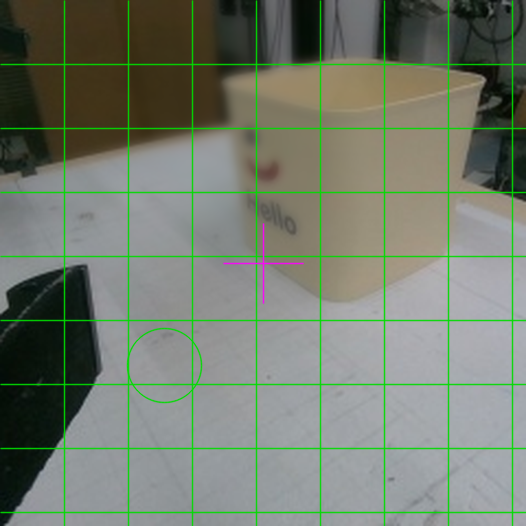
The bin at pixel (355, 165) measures 176 mm across.
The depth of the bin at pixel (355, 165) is 301 mm.
